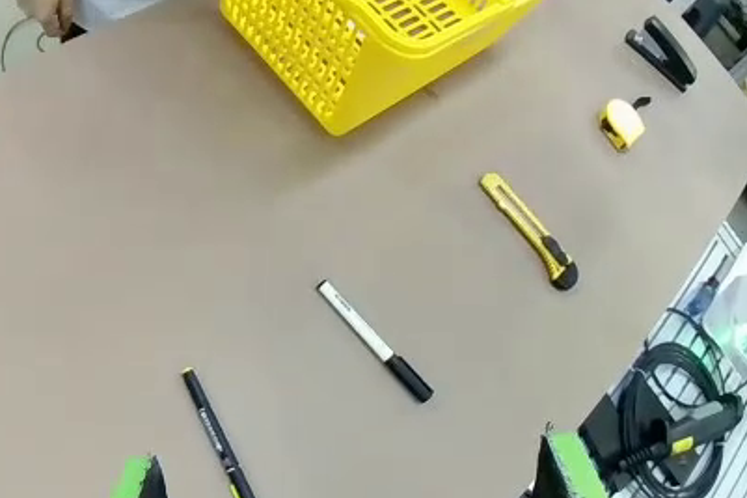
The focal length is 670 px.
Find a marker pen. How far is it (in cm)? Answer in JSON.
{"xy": [377, 340], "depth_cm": 57.5}
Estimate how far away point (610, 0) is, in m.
0.894
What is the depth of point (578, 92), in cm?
78.4
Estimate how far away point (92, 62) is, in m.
0.607
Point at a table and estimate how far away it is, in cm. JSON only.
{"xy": [45, 267], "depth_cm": 52.4}
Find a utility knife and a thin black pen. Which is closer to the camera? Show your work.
Utility knife: pixel (528, 228), depth ≈ 66.5 cm
Thin black pen: pixel (220, 444), depth ≈ 50.3 cm
Compare the depths: 50.3 < 66.5
Closer to the camera: thin black pen
